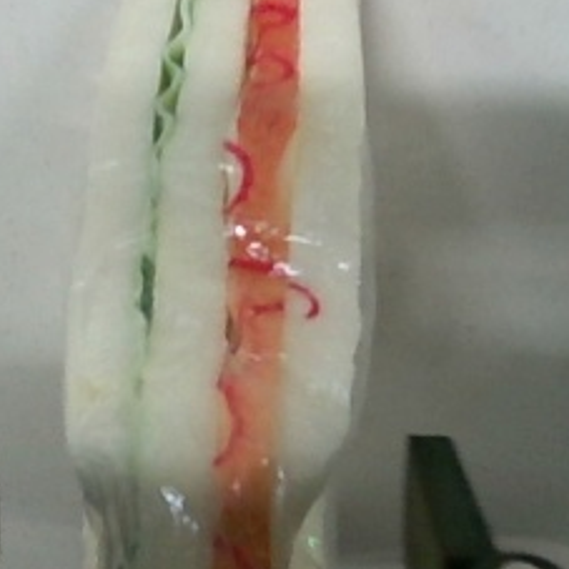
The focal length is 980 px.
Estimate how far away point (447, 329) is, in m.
0.226
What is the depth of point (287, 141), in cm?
16.0
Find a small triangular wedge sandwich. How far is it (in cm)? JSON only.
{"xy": [224, 322], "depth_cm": 14.5}
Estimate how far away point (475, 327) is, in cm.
22.6
